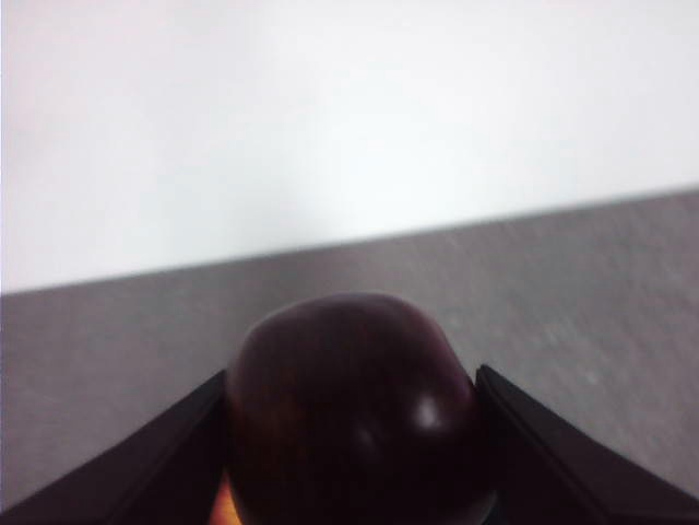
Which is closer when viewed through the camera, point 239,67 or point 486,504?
point 486,504

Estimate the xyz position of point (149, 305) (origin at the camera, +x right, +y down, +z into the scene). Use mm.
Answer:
(-272, 55, 650)

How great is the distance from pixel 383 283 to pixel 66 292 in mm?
422

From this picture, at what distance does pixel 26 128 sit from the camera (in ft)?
1.56

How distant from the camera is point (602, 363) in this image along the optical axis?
0.64 metres

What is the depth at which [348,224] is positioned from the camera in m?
0.71

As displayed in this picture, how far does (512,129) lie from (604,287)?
26.9 centimetres

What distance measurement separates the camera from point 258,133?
21.86 inches

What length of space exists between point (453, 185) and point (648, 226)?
0.35m

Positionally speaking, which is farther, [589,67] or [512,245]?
[512,245]

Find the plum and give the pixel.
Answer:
(355,410)

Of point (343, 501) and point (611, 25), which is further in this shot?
point (611, 25)

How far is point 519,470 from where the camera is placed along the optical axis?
0.313ft

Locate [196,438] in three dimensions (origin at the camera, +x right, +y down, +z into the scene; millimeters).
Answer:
(-31, 34, 96)

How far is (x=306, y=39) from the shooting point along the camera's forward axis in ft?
1.62

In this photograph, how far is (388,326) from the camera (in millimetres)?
102

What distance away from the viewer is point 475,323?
669mm

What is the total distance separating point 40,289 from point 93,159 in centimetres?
23.0
